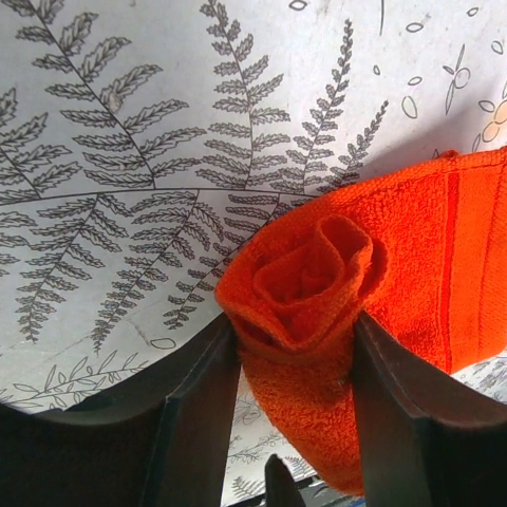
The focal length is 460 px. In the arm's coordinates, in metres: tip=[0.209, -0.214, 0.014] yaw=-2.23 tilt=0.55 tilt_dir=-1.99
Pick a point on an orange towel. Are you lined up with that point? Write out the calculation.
Orange towel: pixel (400, 247)
Spot straight below the gripper: (294, 317)
Offset right in the picture: about 0.044 m
Offset up in the picture: about 0.010 m
Picture right, in the arm's axes = (cos(yaw), sin(yaw)) = (cos(-2.23), sin(-2.23)) = (-0.612, -0.790)
Picture up, in the arm's axes = (-sin(yaw), cos(yaw)) = (0.790, -0.612)
Move = offset right * picture right + offset up * picture up = 0.044 * (-0.612, -0.790) + 0.010 * (0.790, -0.612) = (-0.019, -0.041) m
New position = tip + move = (0.209, -0.214) + (-0.019, -0.041) = (0.190, -0.255) m
Length of the move = sqrt((-0.019)^2 + (-0.041)^2) = 0.045 m
Lined up (within 0.02 m)? 0.045 >= 0.02, so no
